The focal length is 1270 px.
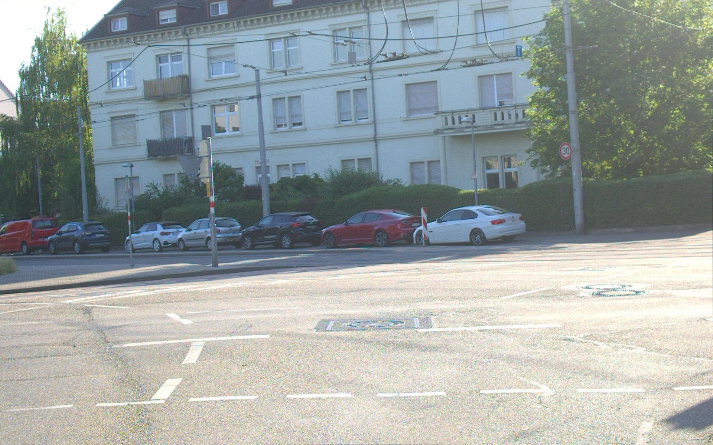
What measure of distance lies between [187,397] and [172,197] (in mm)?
60427

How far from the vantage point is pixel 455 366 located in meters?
10.8

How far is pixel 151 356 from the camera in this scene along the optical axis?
12.2m

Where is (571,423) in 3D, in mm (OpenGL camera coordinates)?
(1414, -1330, -8270)

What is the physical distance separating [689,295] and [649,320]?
276cm

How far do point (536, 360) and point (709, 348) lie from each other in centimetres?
173

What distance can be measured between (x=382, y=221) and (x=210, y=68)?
31.5m

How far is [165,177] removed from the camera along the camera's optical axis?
3139 inches

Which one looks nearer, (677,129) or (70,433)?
(70,433)

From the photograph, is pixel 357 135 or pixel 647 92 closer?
pixel 647 92

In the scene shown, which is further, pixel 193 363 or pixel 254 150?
pixel 254 150

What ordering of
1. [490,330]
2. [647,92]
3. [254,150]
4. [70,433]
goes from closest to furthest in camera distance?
[70,433] → [490,330] → [647,92] → [254,150]

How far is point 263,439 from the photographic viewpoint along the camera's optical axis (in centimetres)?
790

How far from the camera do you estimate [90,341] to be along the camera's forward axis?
13.9 metres

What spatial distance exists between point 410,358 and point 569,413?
3.04 metres

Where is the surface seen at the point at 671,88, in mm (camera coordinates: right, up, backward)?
(13354, 5430, -53551)

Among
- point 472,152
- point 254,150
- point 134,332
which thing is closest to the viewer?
point 134,332

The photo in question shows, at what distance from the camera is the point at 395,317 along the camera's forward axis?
14908mm

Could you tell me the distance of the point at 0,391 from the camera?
10.5 m

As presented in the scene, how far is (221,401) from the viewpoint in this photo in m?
9.32

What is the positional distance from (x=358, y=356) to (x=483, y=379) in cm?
188

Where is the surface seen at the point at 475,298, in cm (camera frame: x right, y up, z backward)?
(163, -107, -1705)

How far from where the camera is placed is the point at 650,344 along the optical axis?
1194cm
